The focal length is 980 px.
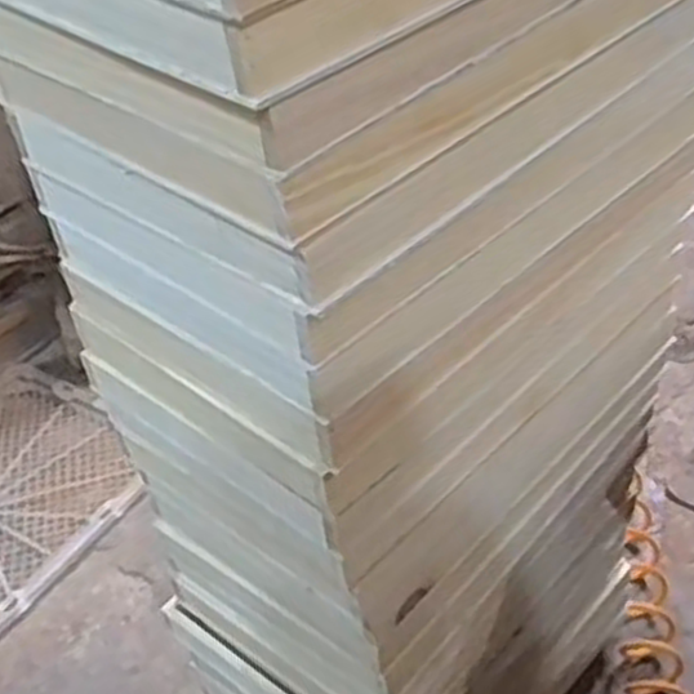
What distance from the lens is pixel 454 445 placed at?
2.017 feet

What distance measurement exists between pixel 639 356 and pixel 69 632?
79.2 centimetres

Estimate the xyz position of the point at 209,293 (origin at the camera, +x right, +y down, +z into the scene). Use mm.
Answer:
(-71, -28, 525)

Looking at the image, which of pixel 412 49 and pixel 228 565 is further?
pixel 228 565

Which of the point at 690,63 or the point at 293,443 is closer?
the point at 293,443

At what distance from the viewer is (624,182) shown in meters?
0.647

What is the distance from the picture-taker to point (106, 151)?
0.524 metres

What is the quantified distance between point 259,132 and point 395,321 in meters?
0.138

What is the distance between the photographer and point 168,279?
0.552 m

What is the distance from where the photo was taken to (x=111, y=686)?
116.0 cm

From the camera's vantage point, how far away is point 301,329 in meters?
0.474

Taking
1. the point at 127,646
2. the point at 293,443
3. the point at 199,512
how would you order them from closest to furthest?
the point at 293,443, the point at 199,512, the point at 127,646

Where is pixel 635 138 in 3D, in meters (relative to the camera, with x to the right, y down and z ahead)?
(0.188, -0.135, 0.631)

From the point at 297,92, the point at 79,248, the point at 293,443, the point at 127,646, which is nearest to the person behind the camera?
the point at 297,92

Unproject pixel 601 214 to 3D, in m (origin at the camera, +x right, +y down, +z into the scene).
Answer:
(0.171, -0.088, 0.650)

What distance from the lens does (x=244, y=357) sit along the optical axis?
1.753 ft

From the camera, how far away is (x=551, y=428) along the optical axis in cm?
72.8

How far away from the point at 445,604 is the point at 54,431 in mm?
899

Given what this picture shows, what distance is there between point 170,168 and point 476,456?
284mm

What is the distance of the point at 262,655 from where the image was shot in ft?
2.580

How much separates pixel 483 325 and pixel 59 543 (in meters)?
0.896

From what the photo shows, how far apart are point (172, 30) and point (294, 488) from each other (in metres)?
0.263

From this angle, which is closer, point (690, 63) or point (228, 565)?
point (690, 63)
